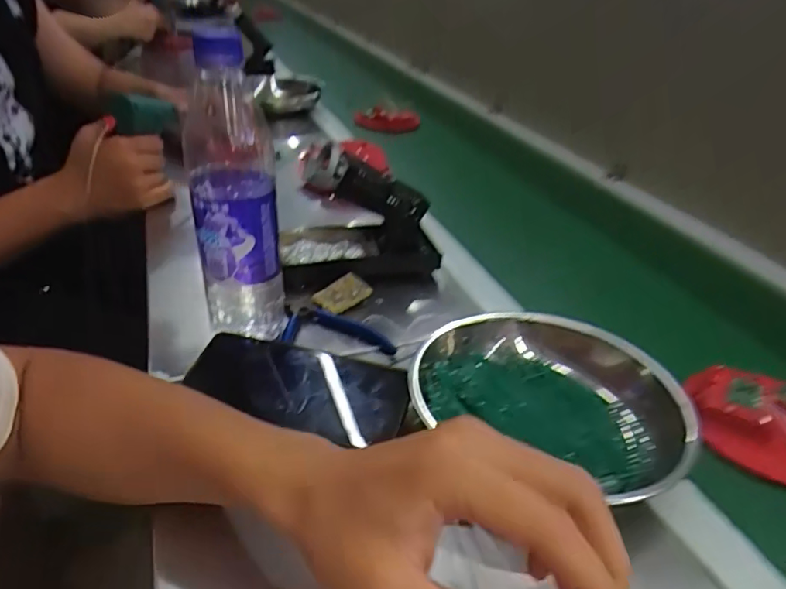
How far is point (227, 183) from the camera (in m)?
0.38
